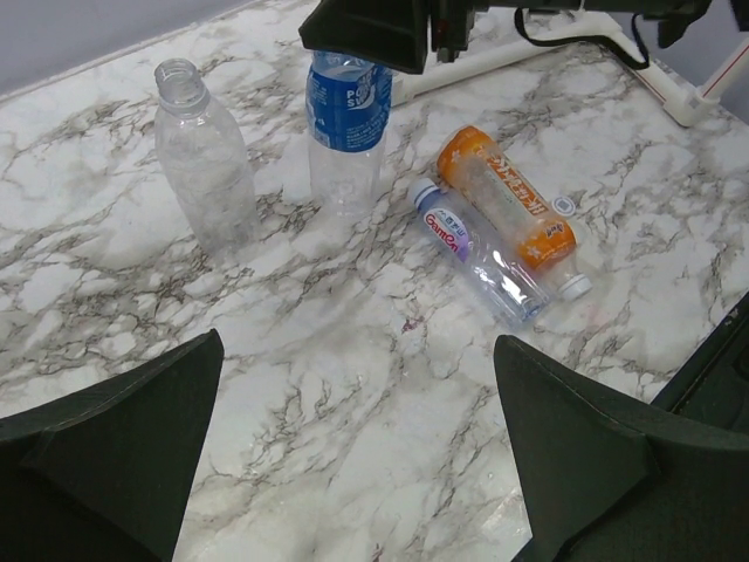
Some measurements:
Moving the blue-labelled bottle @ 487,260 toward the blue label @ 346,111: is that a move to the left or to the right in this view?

left

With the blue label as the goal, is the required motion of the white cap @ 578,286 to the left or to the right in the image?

left

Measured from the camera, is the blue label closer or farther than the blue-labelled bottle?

closer

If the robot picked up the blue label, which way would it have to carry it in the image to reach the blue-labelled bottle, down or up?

down

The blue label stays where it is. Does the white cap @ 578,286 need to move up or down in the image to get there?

up

